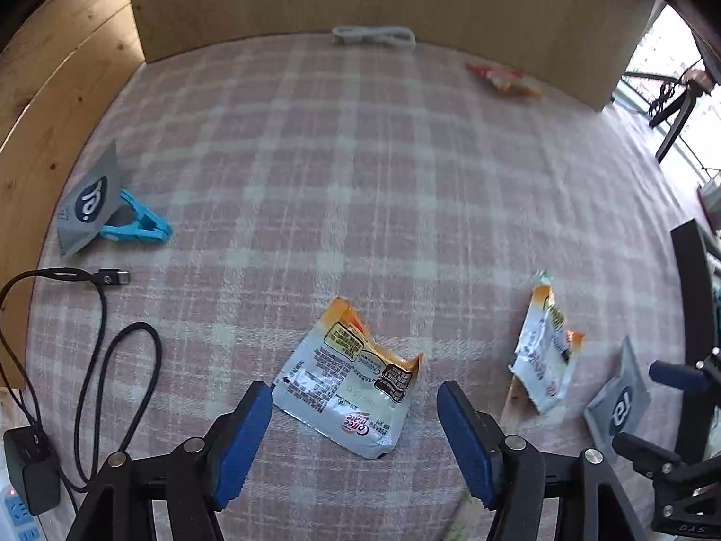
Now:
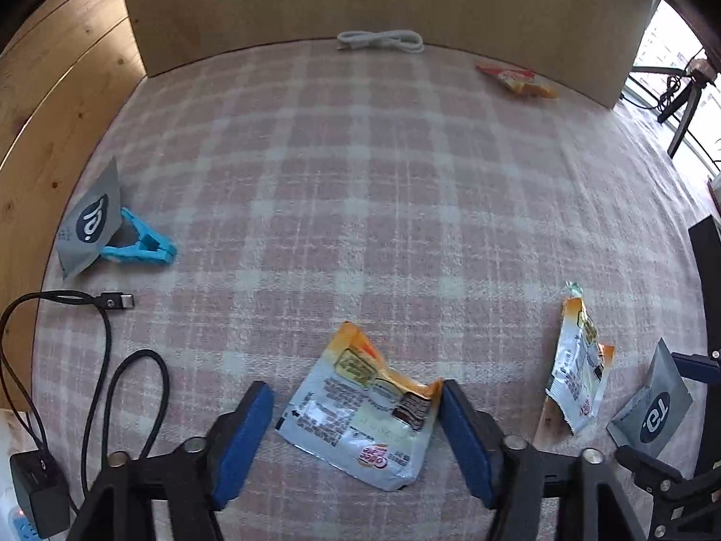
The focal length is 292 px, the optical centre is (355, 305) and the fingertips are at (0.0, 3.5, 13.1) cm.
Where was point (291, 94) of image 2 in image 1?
[285, 86]
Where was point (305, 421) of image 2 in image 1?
[295, 388]
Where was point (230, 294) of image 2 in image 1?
[220, 271]
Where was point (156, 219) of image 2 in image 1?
[153, 201]
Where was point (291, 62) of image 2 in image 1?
[287, 55]
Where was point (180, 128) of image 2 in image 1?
[178, 115]
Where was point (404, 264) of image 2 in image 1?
[381, 247]
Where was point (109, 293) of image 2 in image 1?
[106, 269]
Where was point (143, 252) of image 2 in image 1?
[141, 231]
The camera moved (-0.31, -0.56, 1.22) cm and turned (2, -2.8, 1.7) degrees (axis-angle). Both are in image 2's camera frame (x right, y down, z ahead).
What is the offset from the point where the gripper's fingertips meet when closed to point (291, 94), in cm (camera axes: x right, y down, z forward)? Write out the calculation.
Same point in image 1: (285, 86)
Lens distortion: too large to triangulate
Estimated depth ≈ 16.9 cm
Right of the camera ≈ -4.7 cm
Down from the camera ≈ -15.5 cm
From the fingertips = (right, down, depth) − fingertips = (-4.7, -15.5, 16.9) − (0.0, 3.5, 13.1) = (-4.7, -19.0, 3.8) cm
Between the fingers? no
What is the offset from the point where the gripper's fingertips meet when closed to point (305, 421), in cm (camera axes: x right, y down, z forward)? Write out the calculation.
Same point in image 1: (295, 388)
Lens distortion: too large to triangulate
Estimated depth ≈ 11.1 cm
Right of the camera ≈ -2.0 cm
Down from the camera ≈ 4.7 cm
From the fingertips = (right, down, depth) − fingertips = (-2.0, 4.7, 11.1) − (0.0, 3.5, 13.1) = (-2.0, 1.2, -2.0) cm
Between the fingers? maybe
